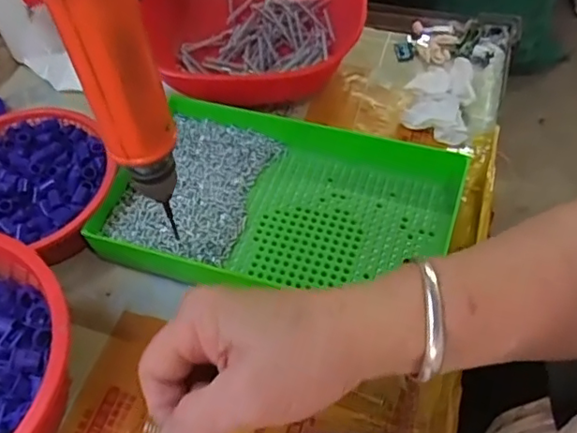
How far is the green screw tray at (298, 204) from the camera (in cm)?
42.0
